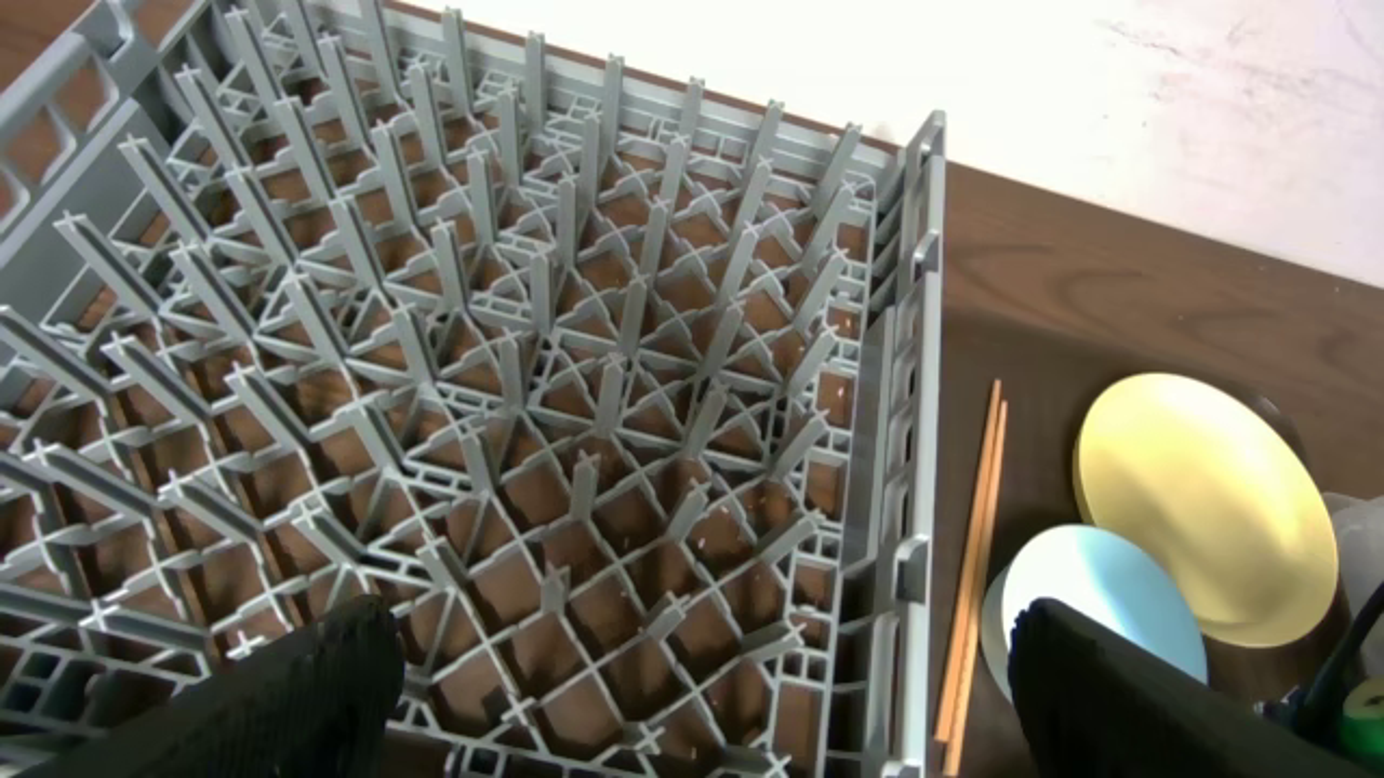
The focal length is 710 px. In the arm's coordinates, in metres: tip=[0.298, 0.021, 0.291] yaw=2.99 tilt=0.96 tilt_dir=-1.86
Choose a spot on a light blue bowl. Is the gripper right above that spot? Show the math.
Light blue bowl: pixel (1078, 565)
Spot straight below the gripper: (580, 726)
Error right in the picture ≈ 0.274 m
Error up in the picture ≈ 0.085 m
Picture right, in the arm's axes = (cos(yaw), sin(yaw)) = (cos(2.99), sin(2.99)) = (-0.989, 0.151)
Picture up, in the arm's axes = (-sin(yaw), cos(yaw)) = (-0.151, -0.989)
Move = error right × picture right + error up × picture up = 0.274 × (-0.989, 0.151) + 0.085 × (-0.151, -0.989) = (-0.284, -0.043) m
Goal = tip + move = (0.298, 0.021) + (-0.284, -0.043) = (0.014, -0.022) m
Length of the move = √((-0.284)² + (-0.043)²) = 0.287 m
Lined up (within 0.02 m)? 0.287 ≥ 0.02, so no
